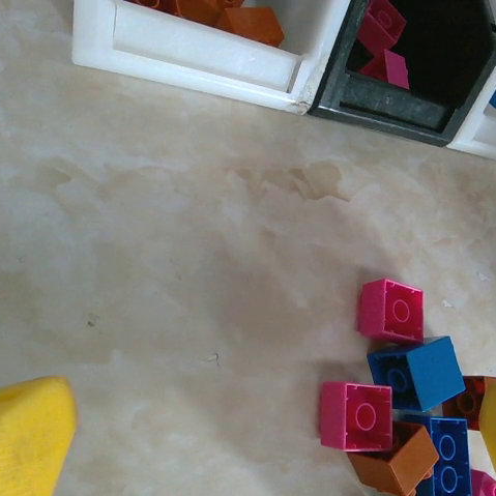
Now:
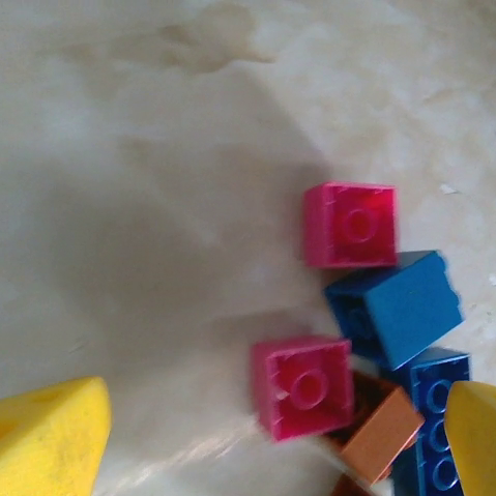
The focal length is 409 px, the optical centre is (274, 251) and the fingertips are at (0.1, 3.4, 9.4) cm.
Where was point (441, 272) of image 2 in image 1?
[452, 351]
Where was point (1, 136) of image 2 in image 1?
[197, 211]
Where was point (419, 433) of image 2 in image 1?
[434, 471]
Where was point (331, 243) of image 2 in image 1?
[385, 318]
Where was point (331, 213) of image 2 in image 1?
[385, 299]
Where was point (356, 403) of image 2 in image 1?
[393, 437]
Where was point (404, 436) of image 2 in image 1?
[427, 465]
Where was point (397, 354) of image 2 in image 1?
[423, 402]
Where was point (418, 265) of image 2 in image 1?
[438, 343]
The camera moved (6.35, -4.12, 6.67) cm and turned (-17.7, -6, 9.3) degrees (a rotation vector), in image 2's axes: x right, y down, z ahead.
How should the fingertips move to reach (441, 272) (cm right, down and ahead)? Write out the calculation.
In image 1: (452, 351)
Lens distortion: small
Without the rotation = (452, 351) rotated by (17.7, 6, -9.3) degrees = (506, 190)
Disparity in y = 190 − 272 = -82 px
Pixels from centre = 190 − 251 = -61 px
Depth = (focal length × move down − pixels from centre × move ahead) / disparity = (409 × (-4.12) − (-61) × 6.67) / (-82) = (-1685.08 − (-406.87)) / (-82) = -1278.21 / (-82) = 15.6 cm
Right of the camera = (x − centre x) × depth / focal length = (441 − 274) × 15.6 / 409 = 6.4 cm
Down from the camera = (y − centre y) × depth / focal length = (272 − 251) × 15.6 / 409 = 0.8 cm
From the fingertips = (right, down, depth) − fingertips = (6.4, 0.8, 15.6) − (0.1, 3.4, 9.4) = (6.3, -2.6, 6.2) cm
Would closing now pinch that exact spot? no
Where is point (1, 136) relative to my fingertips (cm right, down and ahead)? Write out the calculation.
In image 1: (197, 211)
Lens distortion: small
Without the rotation = (197, 211) rotated by (17.7, 6, -9.3) degrees = (220, 88)
Disparity in x = 220 − 1 = 219 px
Pixels from centre = 220 − 274 = -54 px
Depth = (focal length × move right − pixels from centre × move ahead) / disparity = (409 × 6.35 − (-54) × 6.67) / 219 = (2597.15 − (-360.18)) / 219 = 2957.33 / 219 = 13.5 cm
Right of the camera ≈ -9.2 cm
Down from the camera ≈ -3.9 cm
From the fingertips = (right, down, depth) − fingertips = (-9.2, -3.9, 13.5) − (0.1, 3.4, 9.4) = (-9.3, -7.3, 4.1) cm
Would closing now pinch that exact spot? no
